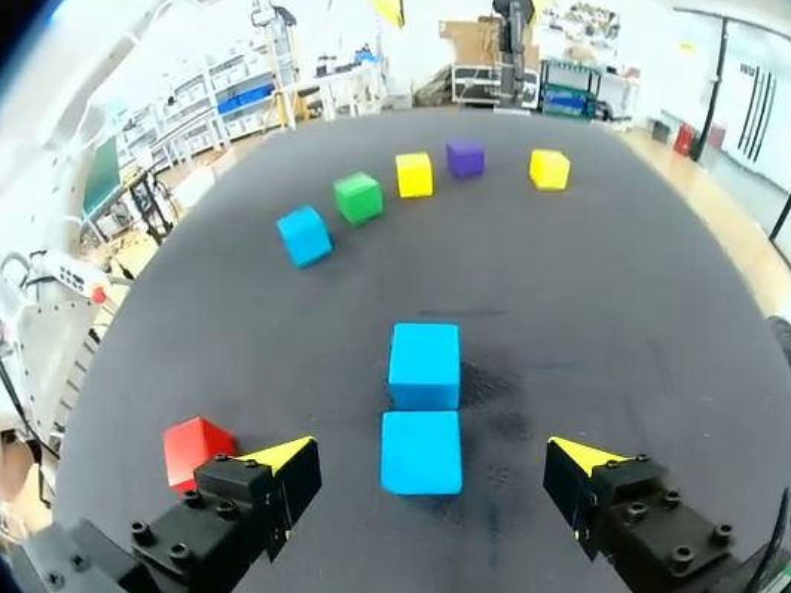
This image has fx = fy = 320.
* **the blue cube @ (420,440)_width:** 0.029 meters.
